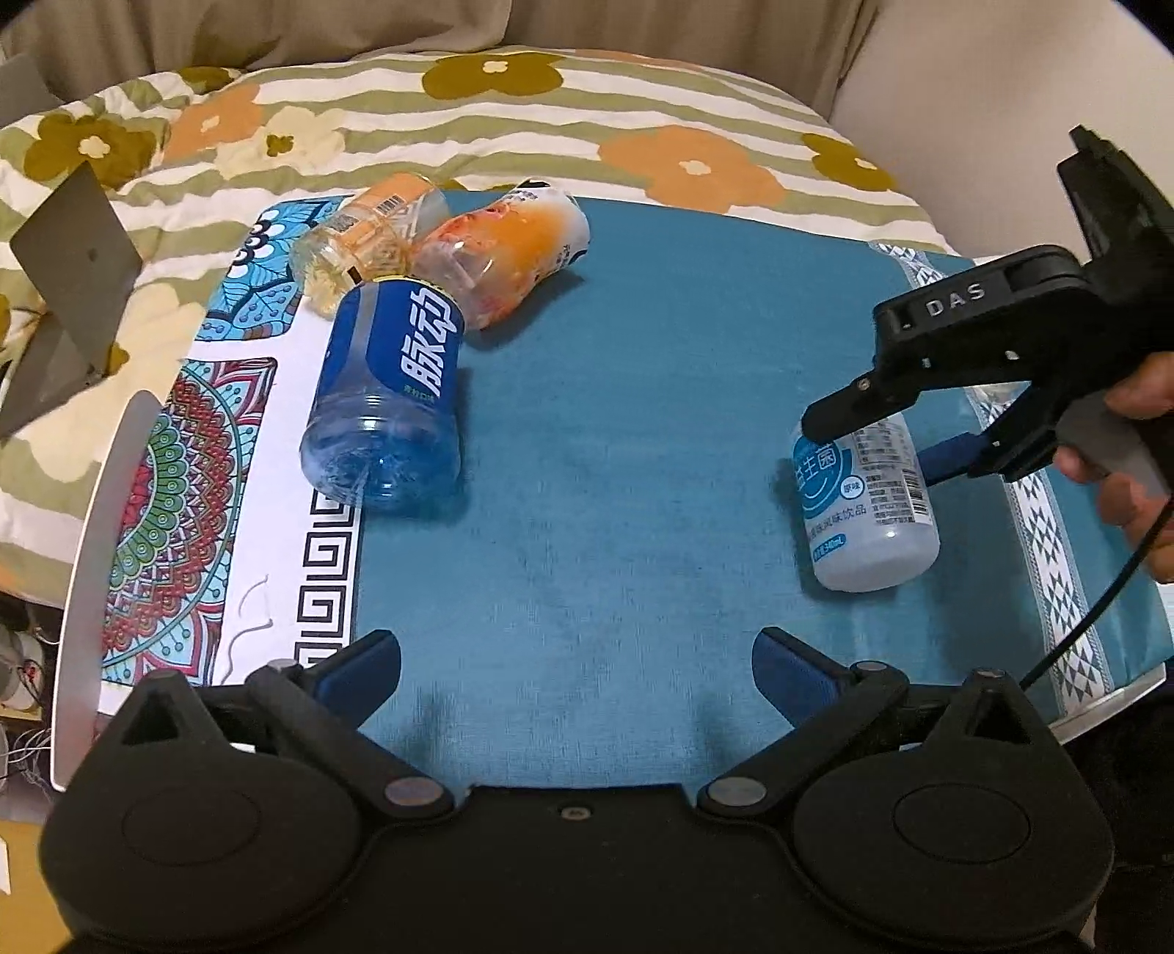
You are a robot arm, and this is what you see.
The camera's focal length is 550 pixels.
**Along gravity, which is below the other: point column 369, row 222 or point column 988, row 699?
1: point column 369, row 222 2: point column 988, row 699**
1

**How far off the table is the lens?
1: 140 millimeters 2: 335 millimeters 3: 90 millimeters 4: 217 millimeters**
4

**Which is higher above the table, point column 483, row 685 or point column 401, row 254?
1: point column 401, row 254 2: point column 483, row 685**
1

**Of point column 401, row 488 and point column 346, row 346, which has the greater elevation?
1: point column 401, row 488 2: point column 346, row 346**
2

